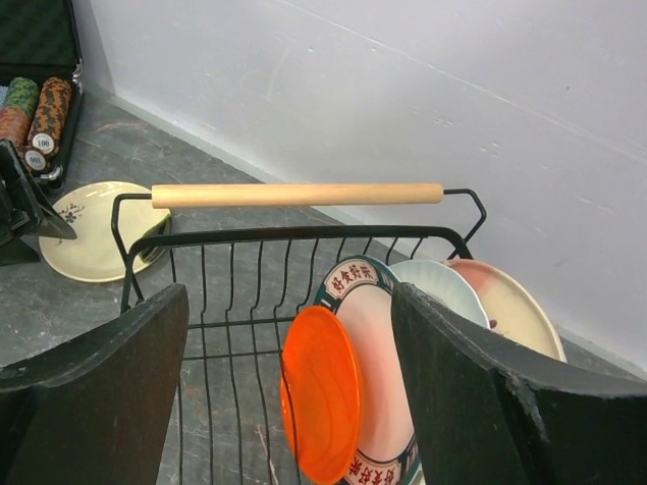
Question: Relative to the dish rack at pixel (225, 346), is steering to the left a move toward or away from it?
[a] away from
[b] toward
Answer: b

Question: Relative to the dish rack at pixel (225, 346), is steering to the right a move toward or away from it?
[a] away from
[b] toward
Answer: a

